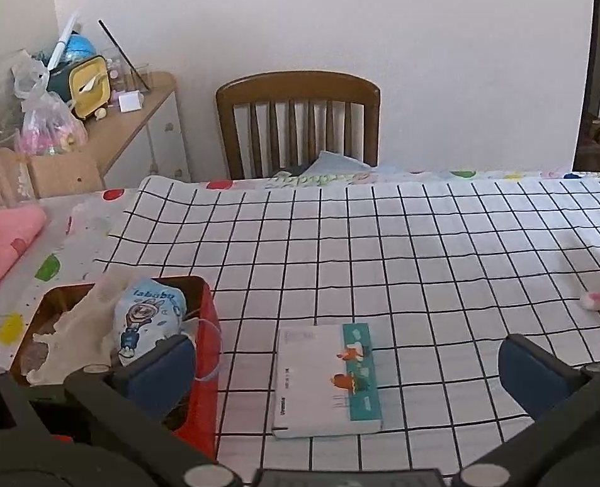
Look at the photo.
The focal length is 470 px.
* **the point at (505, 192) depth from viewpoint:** 65.3 centimetres
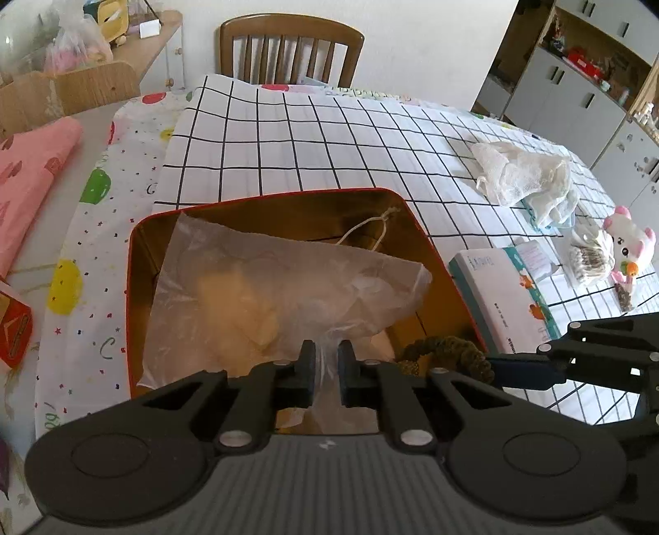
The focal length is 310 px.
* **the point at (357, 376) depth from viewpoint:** 10.1 centimetres
